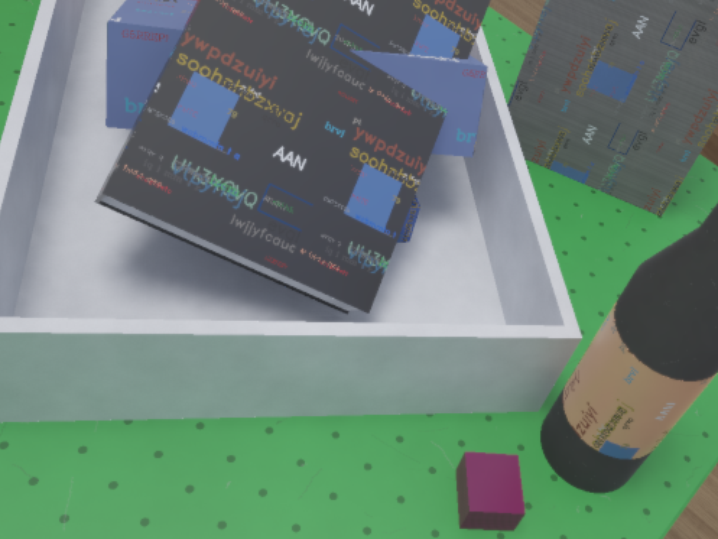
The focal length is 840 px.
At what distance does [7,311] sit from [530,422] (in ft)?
0.96

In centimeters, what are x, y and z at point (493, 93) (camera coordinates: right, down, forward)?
(9.4, -12.4, 57.5)

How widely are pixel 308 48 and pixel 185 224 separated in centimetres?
12.4

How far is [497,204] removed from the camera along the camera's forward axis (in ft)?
1.83

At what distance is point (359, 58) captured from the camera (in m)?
0.49

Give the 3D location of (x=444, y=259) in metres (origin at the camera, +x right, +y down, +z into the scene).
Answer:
(0.057, -0.007, 0.562)

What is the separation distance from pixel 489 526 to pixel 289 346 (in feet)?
0.47

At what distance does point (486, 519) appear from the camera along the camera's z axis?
434mm

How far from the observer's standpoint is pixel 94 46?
0.64 meters

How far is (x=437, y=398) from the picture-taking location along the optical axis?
18.60 inches

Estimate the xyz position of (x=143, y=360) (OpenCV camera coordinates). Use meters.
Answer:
(-0.101, 0.043, 0.417)

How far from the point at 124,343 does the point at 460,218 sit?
10.50 inches

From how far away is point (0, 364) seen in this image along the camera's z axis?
1.339 ft

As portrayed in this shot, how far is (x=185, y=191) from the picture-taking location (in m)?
0.45

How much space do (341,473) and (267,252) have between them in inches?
4.92

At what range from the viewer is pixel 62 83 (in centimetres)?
59.8

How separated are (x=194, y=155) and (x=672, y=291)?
0.26 metres

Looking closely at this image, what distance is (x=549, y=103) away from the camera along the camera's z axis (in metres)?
0.61
